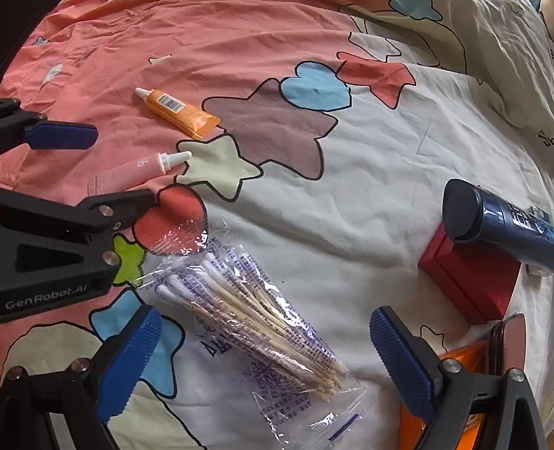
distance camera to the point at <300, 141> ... 0.173 m.
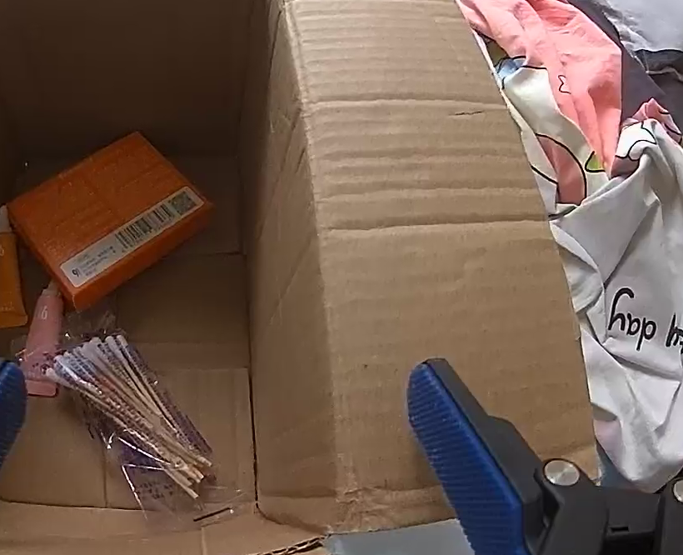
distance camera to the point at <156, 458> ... 0.234 m.
